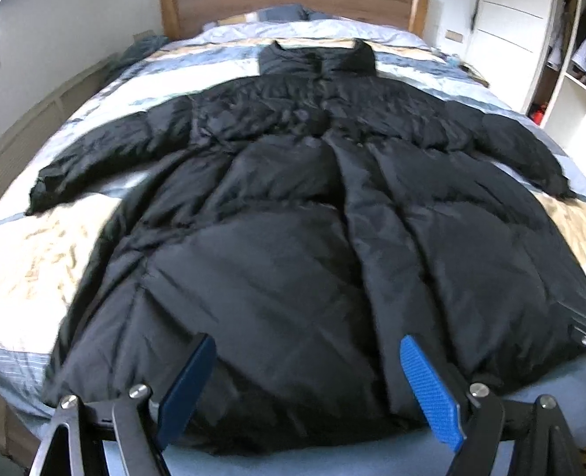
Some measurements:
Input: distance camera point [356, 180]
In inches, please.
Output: 9.9 in
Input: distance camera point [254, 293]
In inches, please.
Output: 6.6 in
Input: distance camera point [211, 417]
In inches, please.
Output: 4.9 in
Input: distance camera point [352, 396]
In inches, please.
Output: 5.1 in
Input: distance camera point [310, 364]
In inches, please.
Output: 5.5 in
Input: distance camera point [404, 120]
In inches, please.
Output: 13.1 in
